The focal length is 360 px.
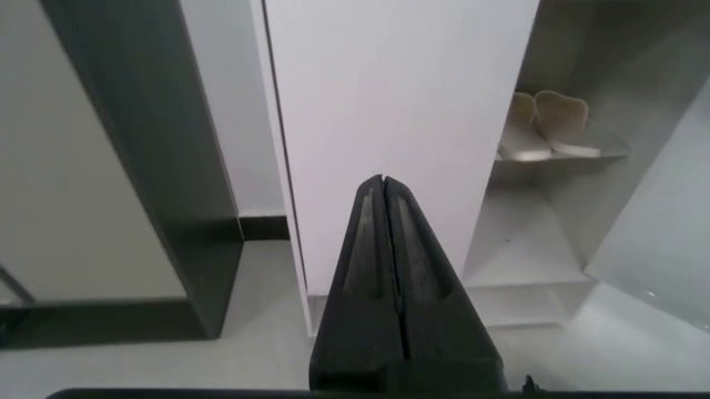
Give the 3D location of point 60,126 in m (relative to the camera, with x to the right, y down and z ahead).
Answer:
(-0.311, -0.084, 0.395)

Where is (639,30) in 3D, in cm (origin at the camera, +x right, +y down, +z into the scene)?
(40.0, -24.4, 51.4)

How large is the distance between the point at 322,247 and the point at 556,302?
0.48 metres

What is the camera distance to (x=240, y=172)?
77.1 cm

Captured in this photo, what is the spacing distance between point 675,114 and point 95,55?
65.7 centimetres

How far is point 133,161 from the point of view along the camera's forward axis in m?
0.44

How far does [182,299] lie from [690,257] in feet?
2.46

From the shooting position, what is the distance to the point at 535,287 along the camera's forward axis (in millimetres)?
728

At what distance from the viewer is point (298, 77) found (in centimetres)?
36.8

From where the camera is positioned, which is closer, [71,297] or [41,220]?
[41,220]

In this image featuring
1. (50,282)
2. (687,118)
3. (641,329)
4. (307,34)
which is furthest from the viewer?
(641,329)

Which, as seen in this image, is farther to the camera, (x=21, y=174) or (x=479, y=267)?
(x=479, y=267)

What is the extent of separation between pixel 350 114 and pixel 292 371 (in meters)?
0.48

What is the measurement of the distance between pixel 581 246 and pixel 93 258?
0.78 m

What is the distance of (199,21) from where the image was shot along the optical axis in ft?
1.93

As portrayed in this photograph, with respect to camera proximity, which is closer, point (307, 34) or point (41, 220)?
point (307, 34)

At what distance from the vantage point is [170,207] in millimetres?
525

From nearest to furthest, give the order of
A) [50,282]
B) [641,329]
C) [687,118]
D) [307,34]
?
[307,34]
[687,118]
[50,282]
[641,329]

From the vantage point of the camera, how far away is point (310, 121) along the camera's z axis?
1.311ft

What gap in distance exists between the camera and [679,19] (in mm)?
449

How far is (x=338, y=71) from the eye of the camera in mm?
366

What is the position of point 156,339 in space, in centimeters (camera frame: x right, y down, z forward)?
(-36.6, 25.2, 69.2)

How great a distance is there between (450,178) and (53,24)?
0.43 metres
